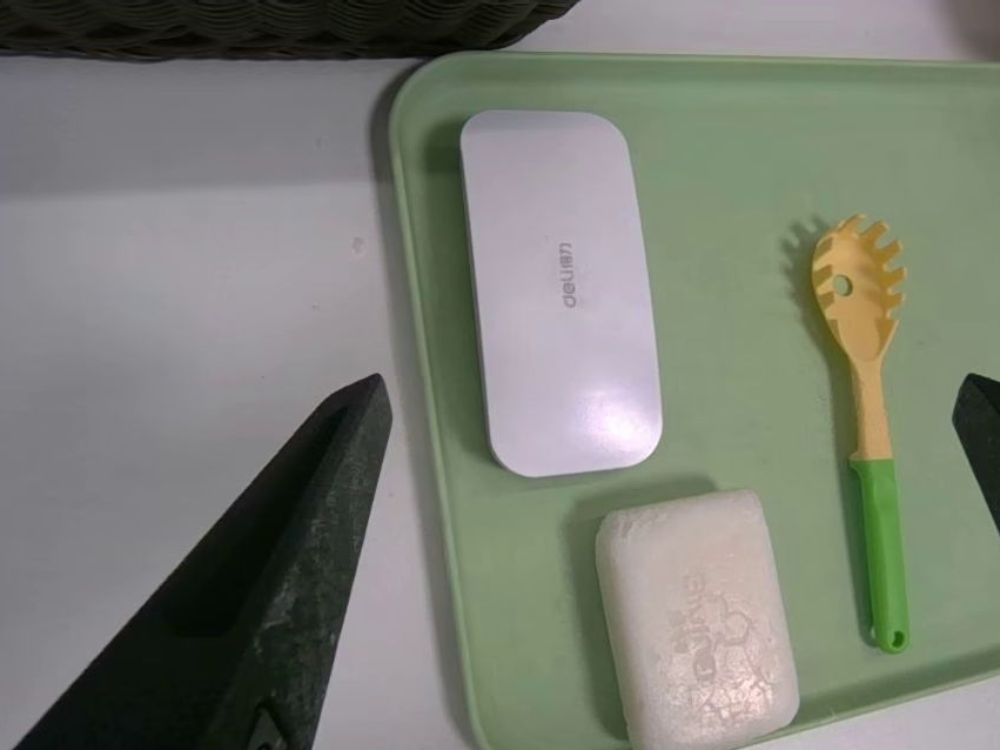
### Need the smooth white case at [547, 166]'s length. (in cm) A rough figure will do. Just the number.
13

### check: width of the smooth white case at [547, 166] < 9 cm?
yes

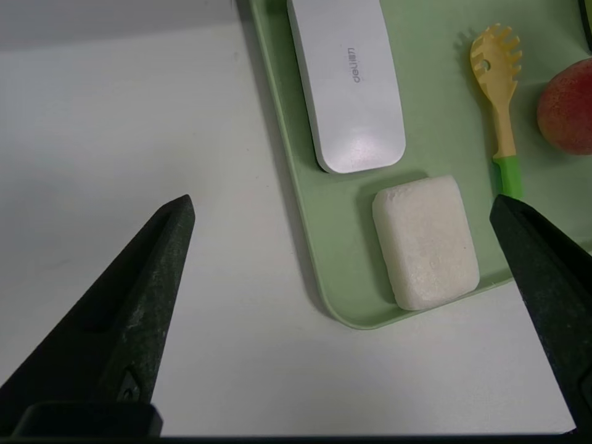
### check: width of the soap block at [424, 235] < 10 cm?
yes

